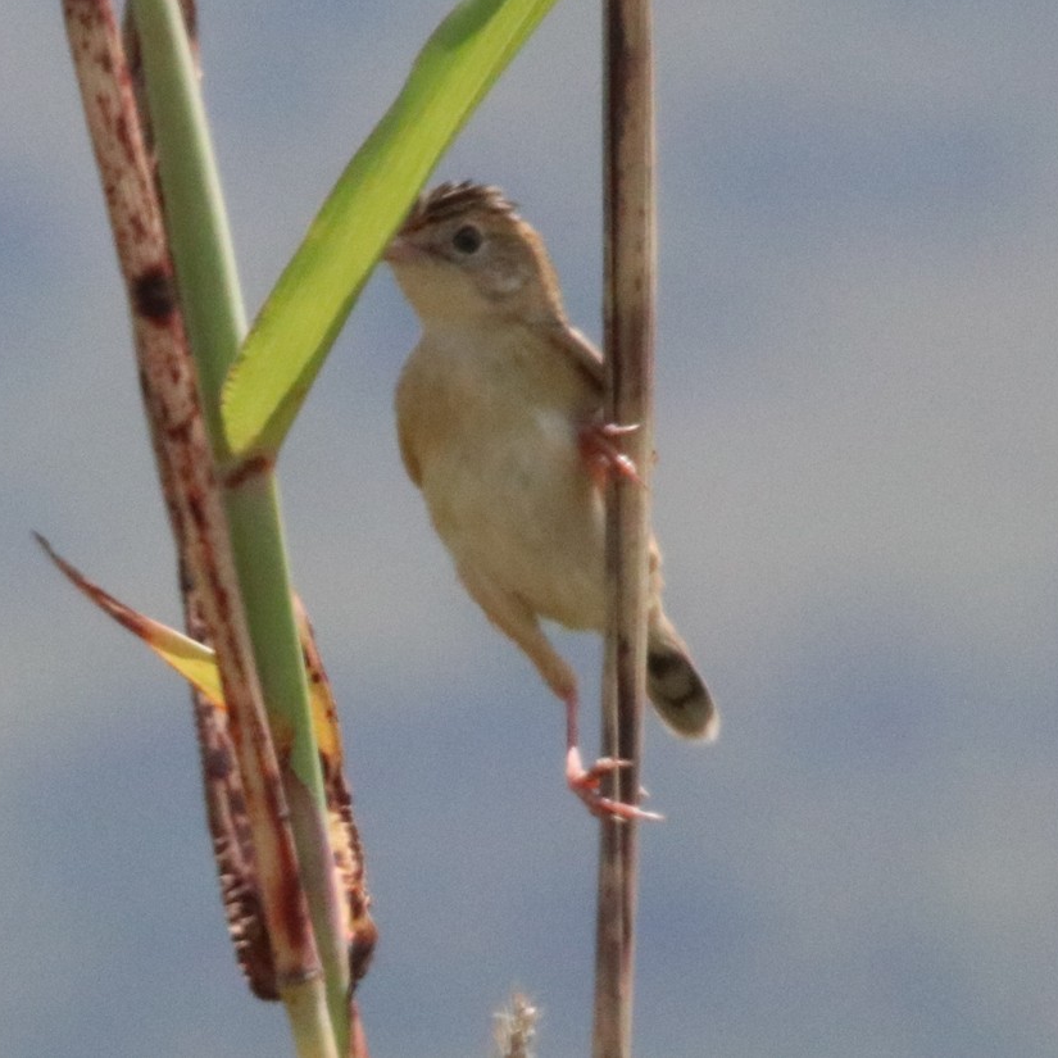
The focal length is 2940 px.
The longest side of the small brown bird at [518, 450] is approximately 3.9 in.
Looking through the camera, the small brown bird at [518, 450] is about 16.6 in away.
